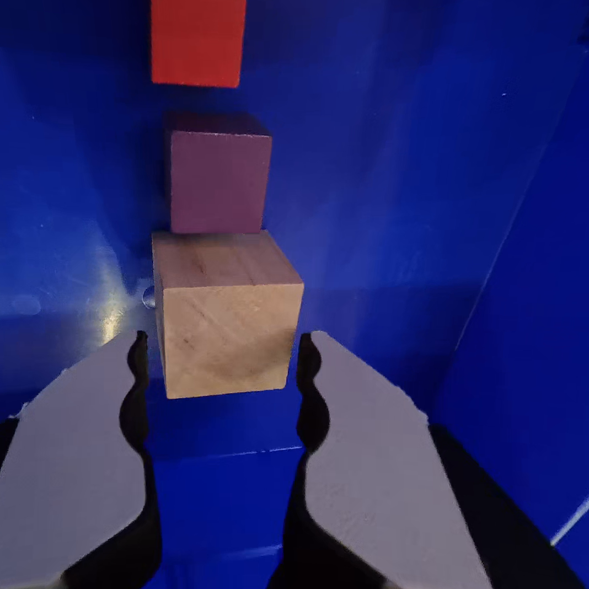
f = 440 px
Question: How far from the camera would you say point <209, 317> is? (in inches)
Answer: approximately 4.7 inches

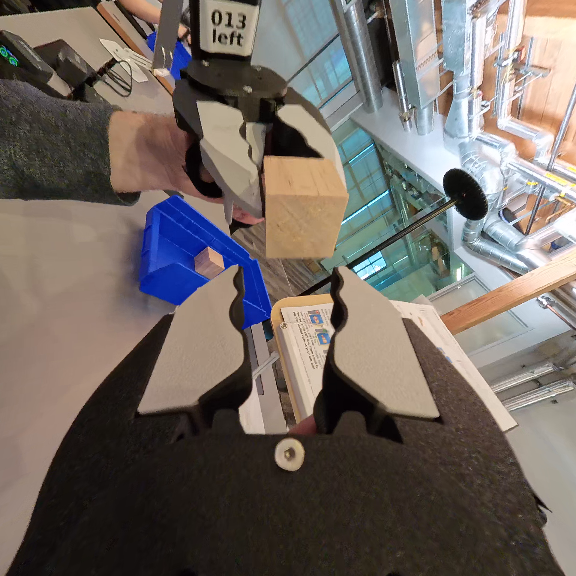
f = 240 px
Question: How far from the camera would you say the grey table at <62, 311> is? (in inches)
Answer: approximately 12.1 inches

